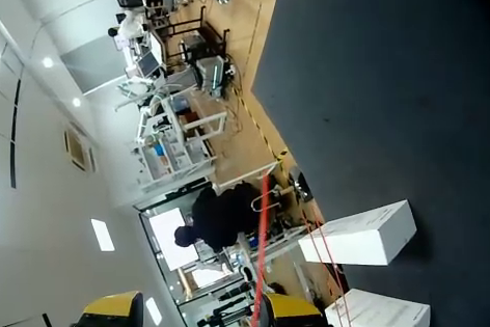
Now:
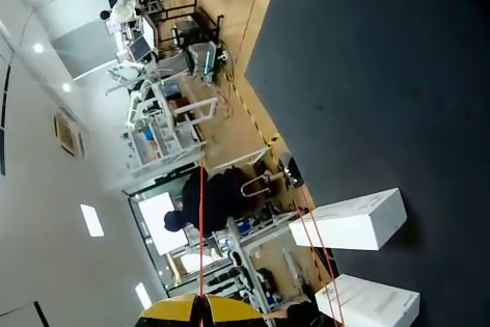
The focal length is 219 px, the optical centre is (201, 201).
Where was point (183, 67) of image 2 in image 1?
[191, 83]
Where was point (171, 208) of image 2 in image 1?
[182, 223]
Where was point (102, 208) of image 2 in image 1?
[112, 222]
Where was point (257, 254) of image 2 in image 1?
[269, 269]
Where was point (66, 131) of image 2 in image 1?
[77, 146]
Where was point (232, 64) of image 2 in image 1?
[239, 79]
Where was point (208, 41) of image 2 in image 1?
[215, 55]
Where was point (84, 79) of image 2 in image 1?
[94, 94]
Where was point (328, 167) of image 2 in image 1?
[336, 181]
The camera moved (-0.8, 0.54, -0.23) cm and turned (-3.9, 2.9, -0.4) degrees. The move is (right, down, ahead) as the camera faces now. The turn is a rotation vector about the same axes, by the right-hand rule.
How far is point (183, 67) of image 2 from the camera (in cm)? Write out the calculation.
Match in image 1: (191, 83)
Lens distortion: too large to triangulate
Estimated depth ≈ 232.3 cm
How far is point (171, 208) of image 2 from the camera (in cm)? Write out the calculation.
Match in image 1: (182, 223)
Lens distortion: small
With the camera's turn undone = (182, 223) rotated by (3.9, -2.9, 0.4) degrees = (171, 208)
Disparity in x = 171 − 171 = 0 px, too small to triangulate
Estimated depth ≈ 232.5 cm
